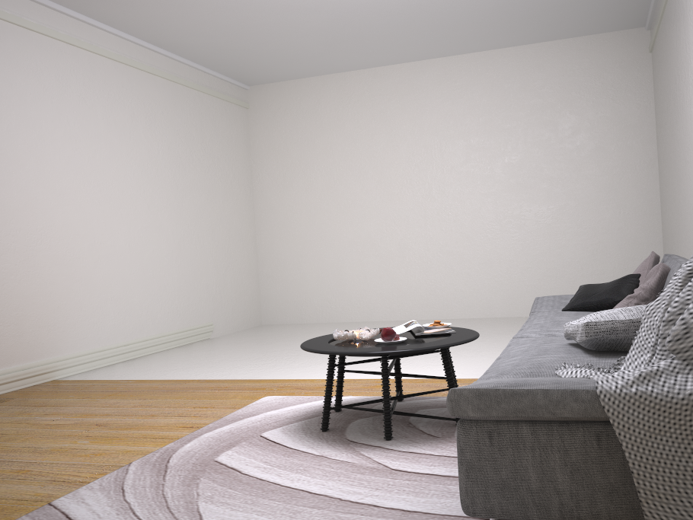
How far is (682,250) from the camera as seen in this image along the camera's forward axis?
18.8 feet

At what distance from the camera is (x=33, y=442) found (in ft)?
12.2

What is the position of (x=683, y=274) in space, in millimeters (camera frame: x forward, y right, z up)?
(2018, 1034, -44)

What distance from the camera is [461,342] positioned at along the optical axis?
323cm

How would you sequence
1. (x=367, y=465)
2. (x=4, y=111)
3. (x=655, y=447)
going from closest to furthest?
1. (x=655, y=447)
2. (x=367, y=465)
3. (x=4, y=111)

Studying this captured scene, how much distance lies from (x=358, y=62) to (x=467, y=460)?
273 inches

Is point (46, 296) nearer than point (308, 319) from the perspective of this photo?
Yes

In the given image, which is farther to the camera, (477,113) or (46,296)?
(477,113)

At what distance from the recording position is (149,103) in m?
7.16

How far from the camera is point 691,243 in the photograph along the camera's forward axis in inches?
205

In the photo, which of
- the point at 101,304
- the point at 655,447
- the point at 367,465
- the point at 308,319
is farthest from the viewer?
the point at 308,319

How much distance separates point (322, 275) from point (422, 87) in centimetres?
271

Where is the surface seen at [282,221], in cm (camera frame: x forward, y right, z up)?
(904, -85, 52)

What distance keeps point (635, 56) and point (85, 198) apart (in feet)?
19.6

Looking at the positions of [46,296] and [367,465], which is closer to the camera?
[367,465]

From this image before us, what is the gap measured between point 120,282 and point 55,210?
1.00 metres

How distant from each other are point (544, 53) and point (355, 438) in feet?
19.8

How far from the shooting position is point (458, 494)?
2.42 meters

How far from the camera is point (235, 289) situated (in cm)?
859

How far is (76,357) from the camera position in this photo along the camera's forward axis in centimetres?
599

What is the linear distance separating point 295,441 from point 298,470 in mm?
454

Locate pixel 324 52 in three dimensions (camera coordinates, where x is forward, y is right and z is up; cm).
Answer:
(777, -26, 238)

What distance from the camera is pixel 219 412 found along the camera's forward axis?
409 cm
